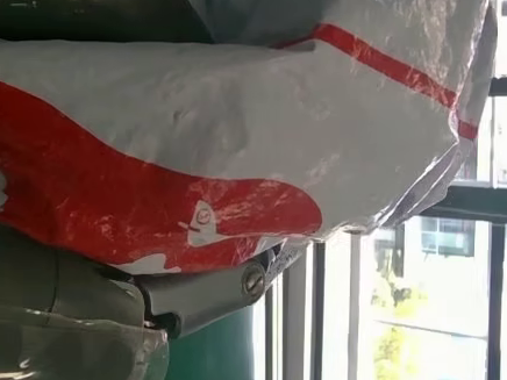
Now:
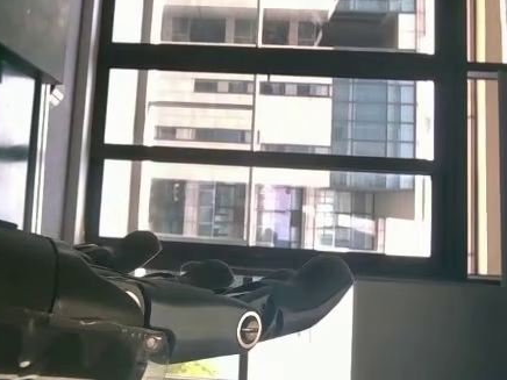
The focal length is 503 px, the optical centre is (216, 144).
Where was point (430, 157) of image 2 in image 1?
out of view
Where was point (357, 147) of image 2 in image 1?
out of view
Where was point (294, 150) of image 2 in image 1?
out of view
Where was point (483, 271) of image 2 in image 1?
out of view
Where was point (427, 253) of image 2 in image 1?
out of view
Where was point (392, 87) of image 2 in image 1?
out of view
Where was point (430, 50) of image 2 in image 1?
out of view
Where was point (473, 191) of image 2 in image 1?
out of view
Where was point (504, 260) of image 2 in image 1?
out of view
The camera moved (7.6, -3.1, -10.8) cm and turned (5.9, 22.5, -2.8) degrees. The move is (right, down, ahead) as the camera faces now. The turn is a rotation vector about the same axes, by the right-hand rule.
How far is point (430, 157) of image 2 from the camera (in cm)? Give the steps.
Same point in image 1: out of view, so can't triangulate
Depth by eye ~ 280.0 cm
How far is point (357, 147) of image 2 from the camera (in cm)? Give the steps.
Same point in image 1: out of view, so can't triangulate
Depth by eye ~ 289.4 cm
